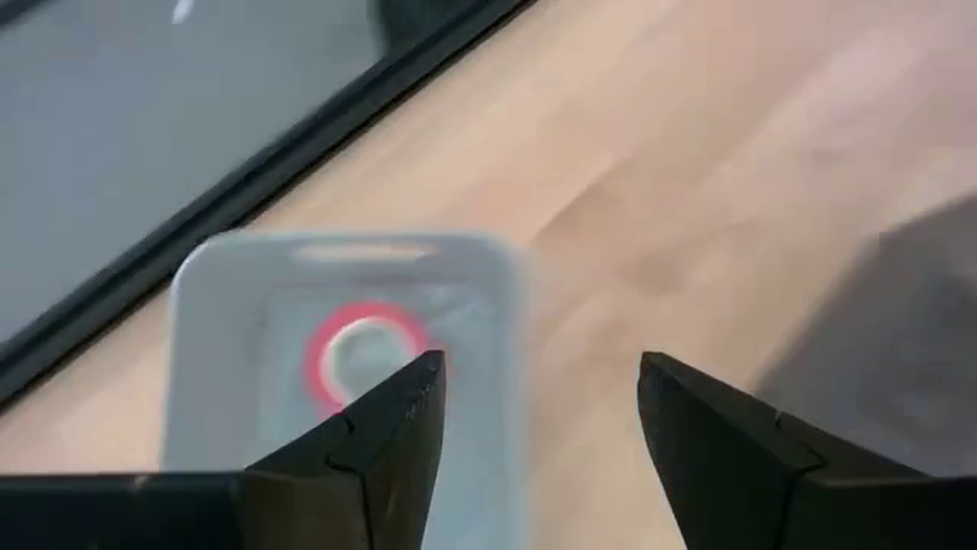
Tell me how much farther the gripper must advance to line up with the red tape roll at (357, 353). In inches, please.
roughly 4.9 in

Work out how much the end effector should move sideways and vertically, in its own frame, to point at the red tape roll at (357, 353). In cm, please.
left 7.8 cm, then down 6.4 cm

